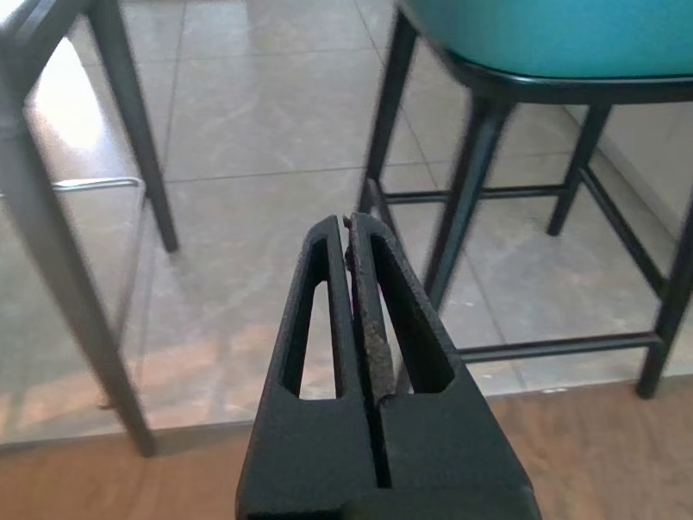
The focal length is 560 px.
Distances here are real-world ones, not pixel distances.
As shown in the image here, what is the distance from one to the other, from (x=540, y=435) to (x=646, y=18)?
0.617m

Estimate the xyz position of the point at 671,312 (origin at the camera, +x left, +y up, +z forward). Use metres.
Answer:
(-0.436, -0.070, 0.781)

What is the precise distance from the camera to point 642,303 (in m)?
1.038

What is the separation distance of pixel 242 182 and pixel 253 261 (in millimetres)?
251

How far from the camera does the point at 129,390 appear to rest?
68.4cm

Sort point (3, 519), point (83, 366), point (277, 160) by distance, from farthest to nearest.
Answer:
point (277, 160)
point (83, 366)
point (3, 519)

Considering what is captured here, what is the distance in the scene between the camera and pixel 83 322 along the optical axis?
0.577m

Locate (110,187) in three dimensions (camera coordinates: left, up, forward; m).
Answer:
(0.530, 0.163, 1.205)

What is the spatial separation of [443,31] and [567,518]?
650 millimetres

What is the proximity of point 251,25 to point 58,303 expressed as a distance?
150.4 cm

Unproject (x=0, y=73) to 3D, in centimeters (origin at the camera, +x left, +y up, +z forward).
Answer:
(26.3, 14.1, 39.8)

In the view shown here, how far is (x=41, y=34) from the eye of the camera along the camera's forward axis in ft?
1.583

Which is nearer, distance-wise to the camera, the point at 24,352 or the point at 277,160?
the point at 24,352

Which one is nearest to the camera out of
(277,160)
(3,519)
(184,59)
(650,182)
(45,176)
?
(45,176)

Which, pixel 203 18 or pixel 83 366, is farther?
pixel 203 18

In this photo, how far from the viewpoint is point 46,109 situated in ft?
4.731

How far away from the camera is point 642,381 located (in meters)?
0.884

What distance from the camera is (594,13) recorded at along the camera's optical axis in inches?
16.32

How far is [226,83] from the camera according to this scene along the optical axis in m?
1.550

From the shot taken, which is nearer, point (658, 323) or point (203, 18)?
point (658, 323)

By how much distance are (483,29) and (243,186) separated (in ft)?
2.796

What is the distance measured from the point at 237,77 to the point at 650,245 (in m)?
1.129

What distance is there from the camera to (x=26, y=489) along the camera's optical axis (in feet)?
2.459
